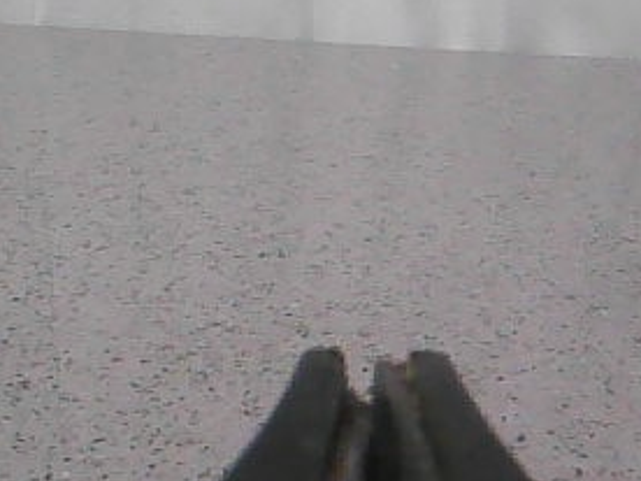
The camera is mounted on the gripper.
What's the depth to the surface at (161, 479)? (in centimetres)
About 29.3 cm.
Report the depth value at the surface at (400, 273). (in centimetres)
About 41.5 cm.
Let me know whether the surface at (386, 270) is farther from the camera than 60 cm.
No.
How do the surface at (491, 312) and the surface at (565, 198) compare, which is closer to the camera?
The surface at (491, 312).
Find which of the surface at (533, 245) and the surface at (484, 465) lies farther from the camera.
The surface at (533, 245).
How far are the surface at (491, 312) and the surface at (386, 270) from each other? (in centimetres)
About 4.7 cm.
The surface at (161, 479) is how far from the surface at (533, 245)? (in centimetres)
About 20.4 cm.
